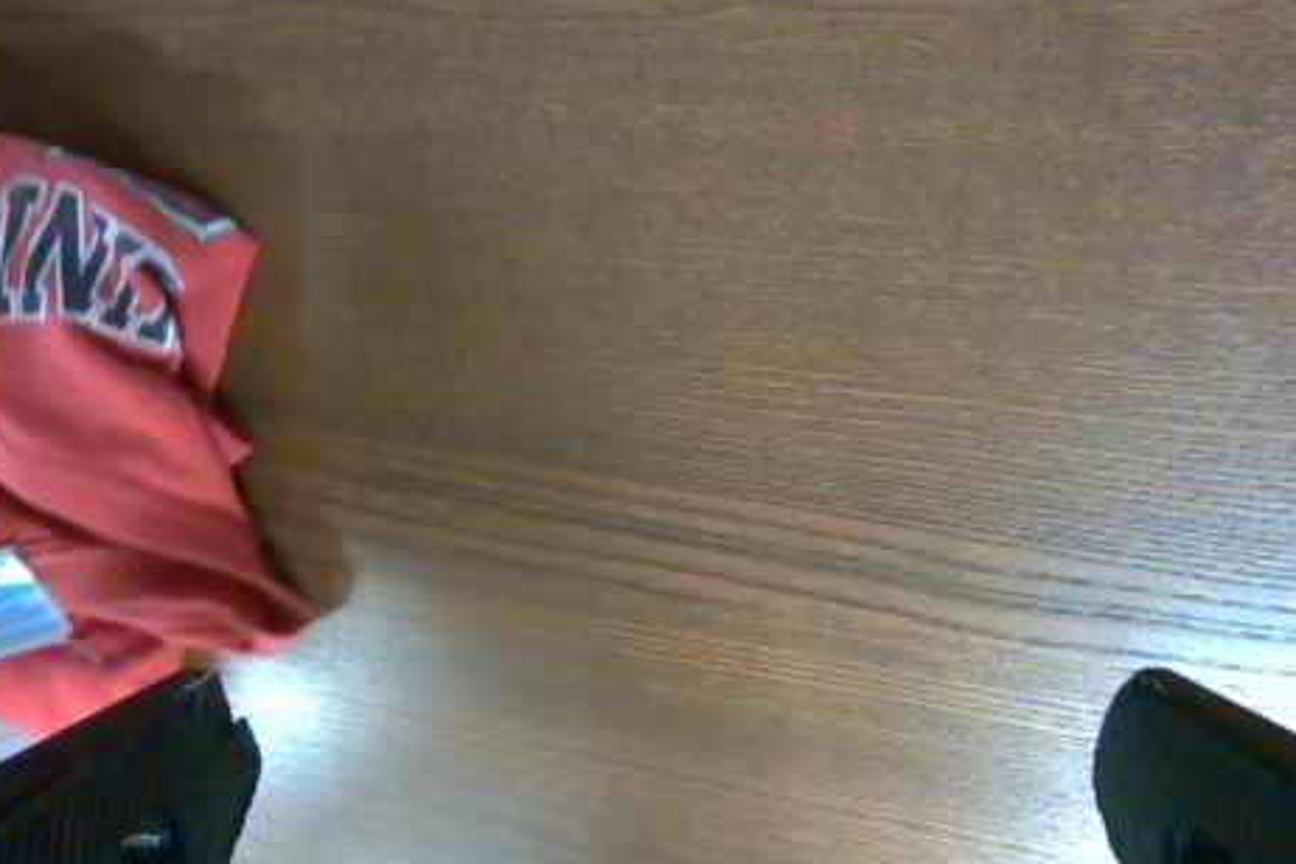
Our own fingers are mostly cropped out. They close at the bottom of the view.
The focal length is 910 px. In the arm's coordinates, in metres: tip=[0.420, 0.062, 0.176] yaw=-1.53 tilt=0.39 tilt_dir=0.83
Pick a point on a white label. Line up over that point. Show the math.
White label: at (15, 621)
Spot straight below the gripper: (852, 514)
Gap right in the image ≈ -0.304 m
Gap up in the image ≈ -0.053 m
Image right, in the arm's axes = (cos(yaw), sin(yaw)) = (cos(-1.53), sin(-1.53)) = (0.041, -0.999)
Image up, in the arm's axes = (-sin(yaw), cos(yaw)) = (0.999, 0.041)
Move = gap right × image right + gap up × image up = -0.304 × (0.041, -0.999) + (-0.053) × (0.999, 0.041) = (-0.065, 0.302) m
Goal = tip + move = (0.420, 0.062) + (-0.065, 0.302) = (0.355, 0.364) m
Length of the move = √((-0.065)² + 0.302²) = 0.309 m
Lined up before the move (within 0.02 m)? 0.309 ≥ 0.02, so no
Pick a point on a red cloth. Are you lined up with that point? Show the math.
Red cloth: at (15, 287)
Spot straight below the gripper: (852, 514)
Gap right in the image ≈ -0.267 m
Gap up in the image ≈ 0.069 m
Image right, in the arm's axes = (cos(yaw), sin(yaw)) = (cos(-1.53), sin(-1.53)) = (0.041, -0.999)
Image up, in the arm's axes = (-sin(yaw), cos(yaw)) = (0.999, 0.041)
Move = gap right × image right + gap up × image up = -0.267 × (0.041, -0.999) + 0.069 × (0.999, 0.041) = (0.058, 0.270) m
Goal = tip + move = (0.420, 0.062) + (0.058, 0.270) = (0.478, 0.332) m
Length of the move = √(0.058² + 0.270²) = 0.276 m
Lined up (within 0.02 m)? 0.276 ≥ 0.02, so no
